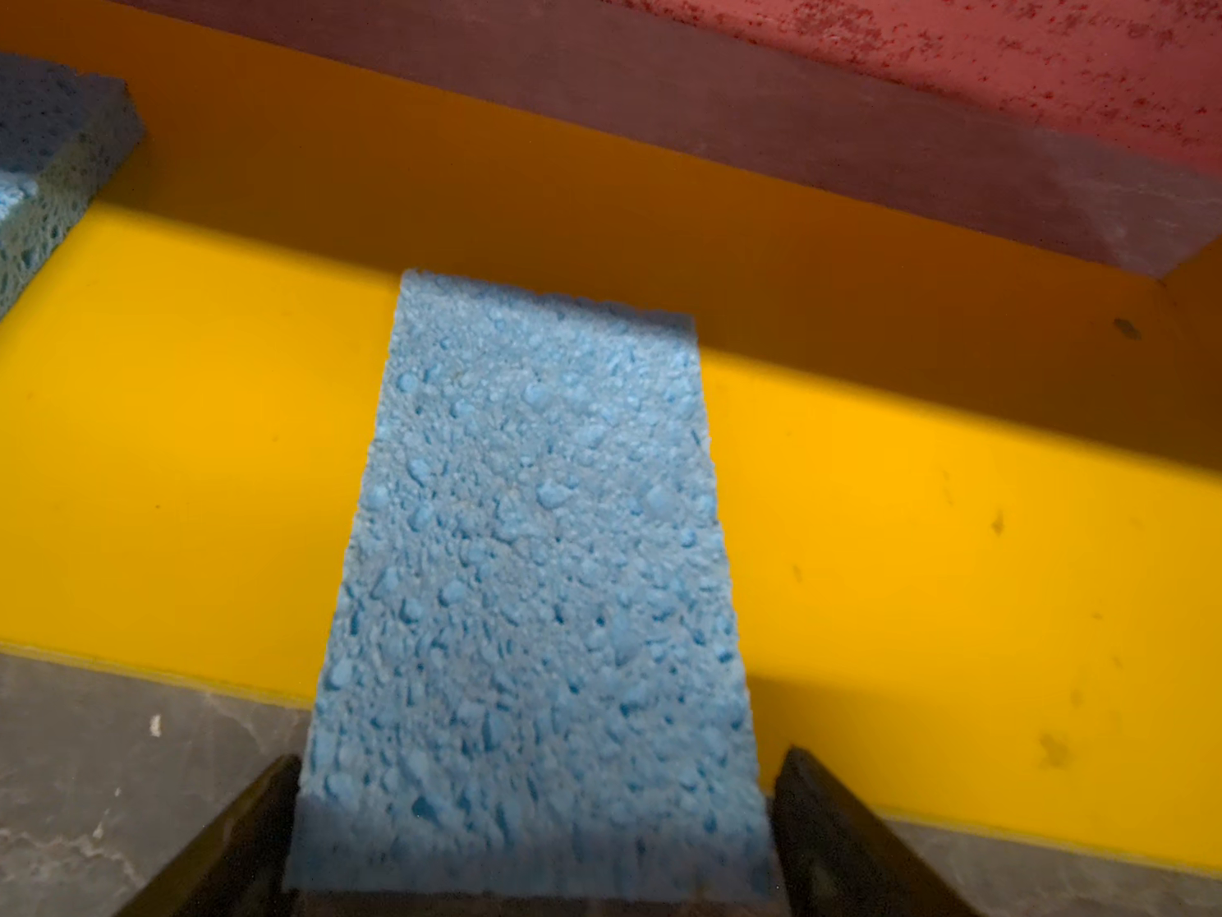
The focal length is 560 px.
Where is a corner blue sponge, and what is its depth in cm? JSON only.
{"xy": [535, 741], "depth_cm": 9.2}
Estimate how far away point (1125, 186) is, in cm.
29.6
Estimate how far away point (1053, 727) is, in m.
0.125
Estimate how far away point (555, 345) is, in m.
0.134
